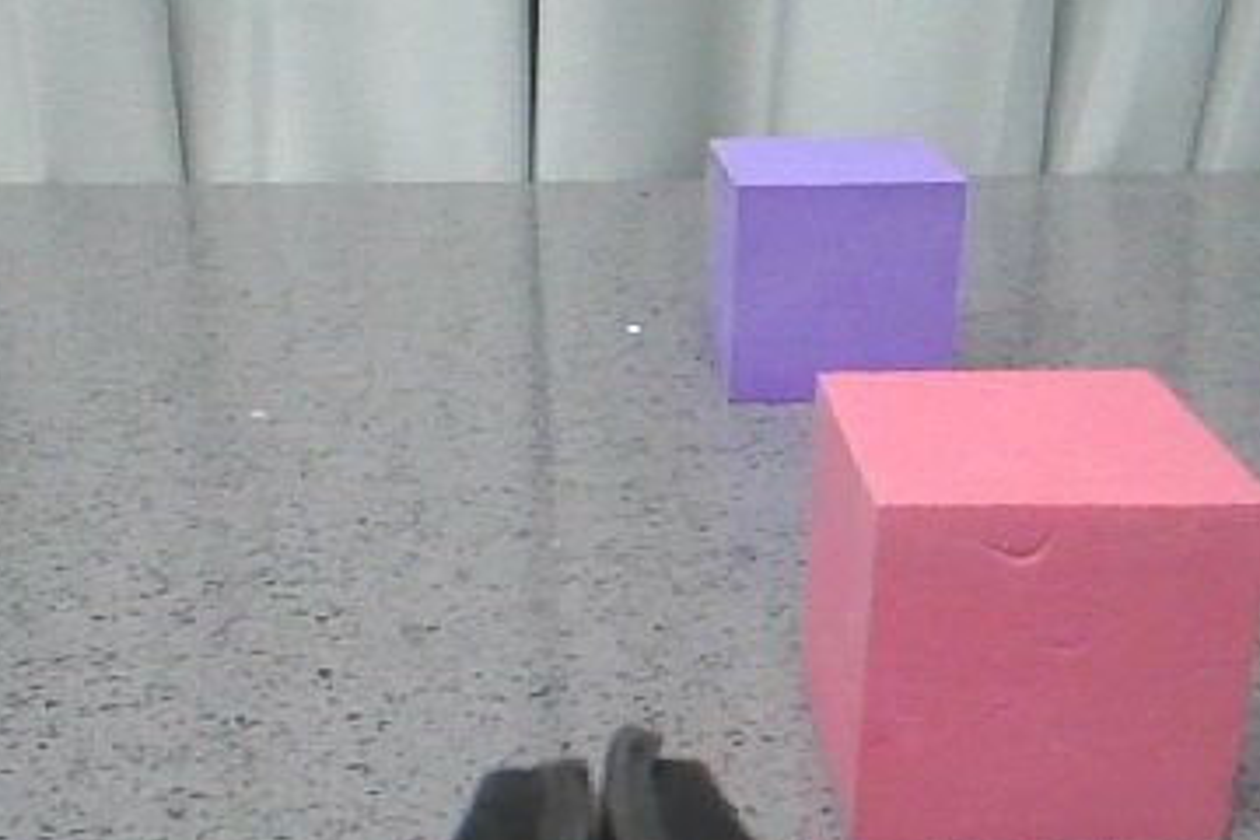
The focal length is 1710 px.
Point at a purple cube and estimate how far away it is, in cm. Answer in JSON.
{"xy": [834, 225], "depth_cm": 44.4}
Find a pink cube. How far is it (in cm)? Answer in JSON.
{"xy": [1034, 540], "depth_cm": 25.0}
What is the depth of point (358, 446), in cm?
43.4
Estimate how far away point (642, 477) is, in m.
0.414
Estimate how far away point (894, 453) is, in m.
0.266
